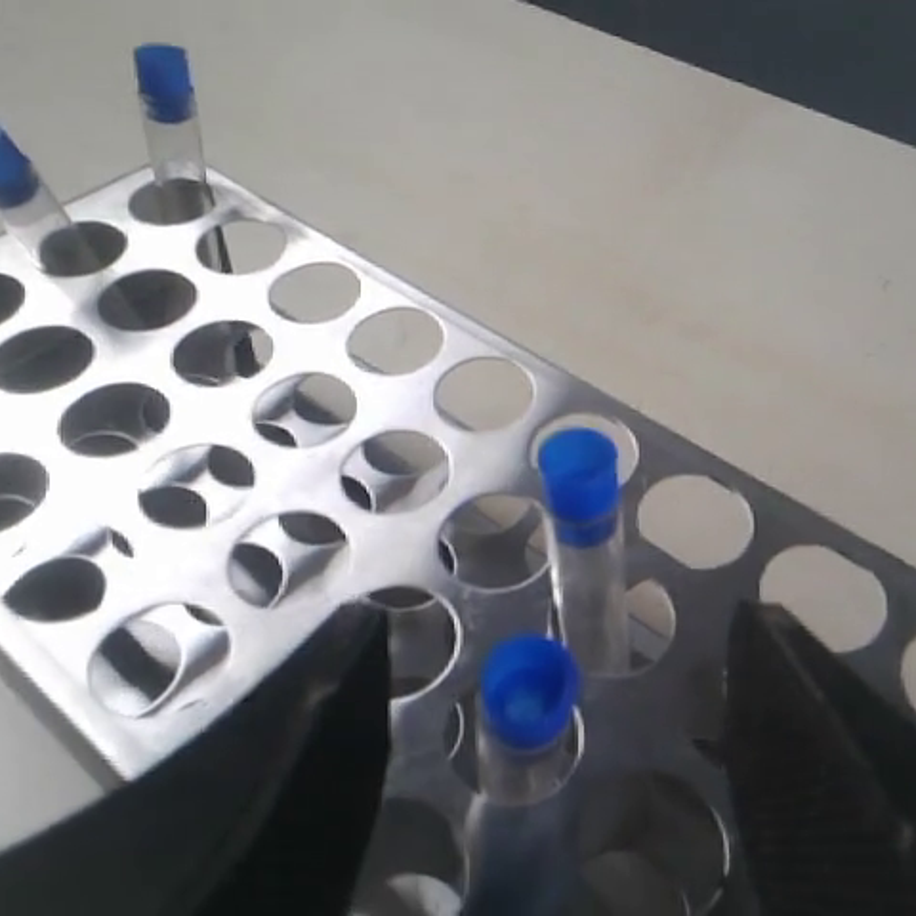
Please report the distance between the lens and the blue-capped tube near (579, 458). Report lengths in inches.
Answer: 5.4
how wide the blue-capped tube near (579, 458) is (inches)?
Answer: 0.4
